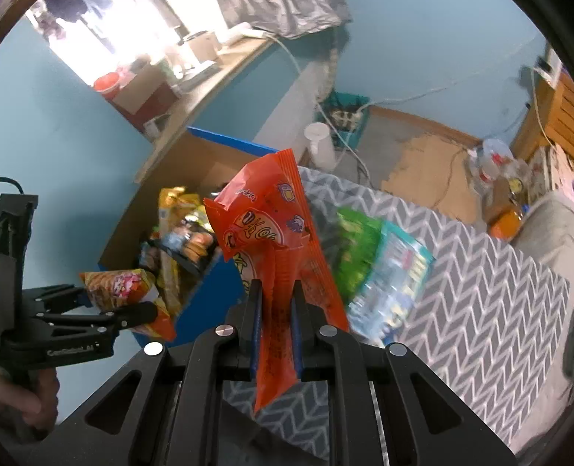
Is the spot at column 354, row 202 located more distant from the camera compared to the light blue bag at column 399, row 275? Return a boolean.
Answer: true
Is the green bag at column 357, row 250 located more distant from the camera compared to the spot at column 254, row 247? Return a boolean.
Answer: true
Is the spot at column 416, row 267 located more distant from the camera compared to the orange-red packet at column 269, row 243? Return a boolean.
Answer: true
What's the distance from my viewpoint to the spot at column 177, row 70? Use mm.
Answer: Somewhere near 623 mm.
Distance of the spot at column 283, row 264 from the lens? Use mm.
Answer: Estimated at 115 mm.
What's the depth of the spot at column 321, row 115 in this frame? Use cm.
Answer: Roughly 118.5 cm from the viewpoint.
